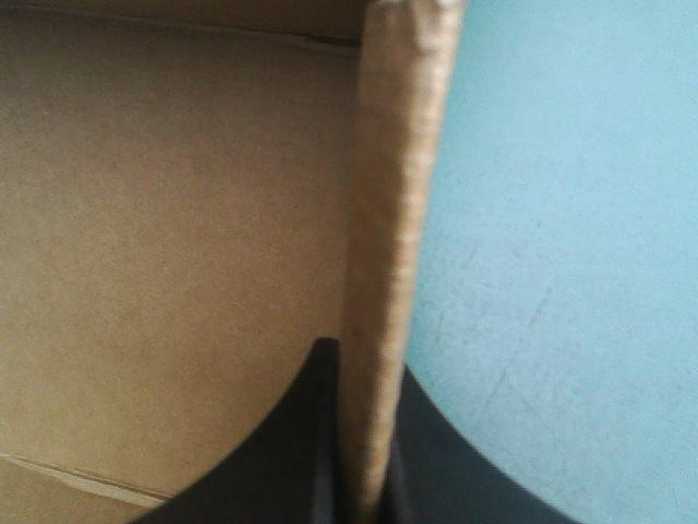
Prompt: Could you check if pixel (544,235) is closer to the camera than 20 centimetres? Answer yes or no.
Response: no

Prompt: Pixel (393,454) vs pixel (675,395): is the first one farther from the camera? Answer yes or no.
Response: no

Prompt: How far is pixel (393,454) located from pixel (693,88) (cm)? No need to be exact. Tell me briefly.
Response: The distance is about 35 centimetres.

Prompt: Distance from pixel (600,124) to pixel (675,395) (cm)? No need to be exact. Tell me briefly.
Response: Around 16 centimetres.

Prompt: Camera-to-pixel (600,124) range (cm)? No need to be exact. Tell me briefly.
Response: It's about 33 centimetres away.

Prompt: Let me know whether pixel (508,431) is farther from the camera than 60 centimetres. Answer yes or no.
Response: no

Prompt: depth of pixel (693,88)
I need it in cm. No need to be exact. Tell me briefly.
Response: It's about 33 centimetres away.

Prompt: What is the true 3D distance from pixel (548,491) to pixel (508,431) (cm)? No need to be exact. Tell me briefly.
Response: That's roughly 3 centimetres.

